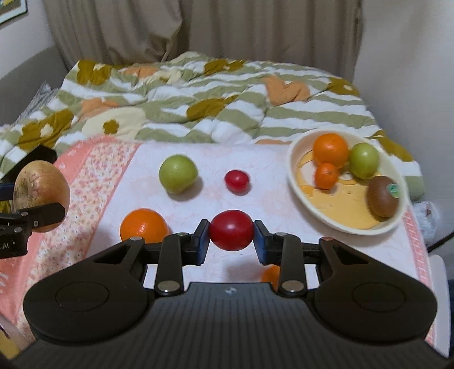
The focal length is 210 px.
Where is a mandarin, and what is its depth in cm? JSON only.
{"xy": [326, 176], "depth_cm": 26.8}
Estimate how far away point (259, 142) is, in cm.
61.2
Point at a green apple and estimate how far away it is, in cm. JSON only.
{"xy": [364, 160], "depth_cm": 27.0}
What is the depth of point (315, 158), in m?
0.30
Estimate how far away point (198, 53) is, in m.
1.20
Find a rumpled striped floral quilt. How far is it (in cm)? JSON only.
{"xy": [199, 99], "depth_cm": 82.1}
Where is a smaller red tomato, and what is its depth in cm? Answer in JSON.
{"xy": [237, 181], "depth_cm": 28.2}
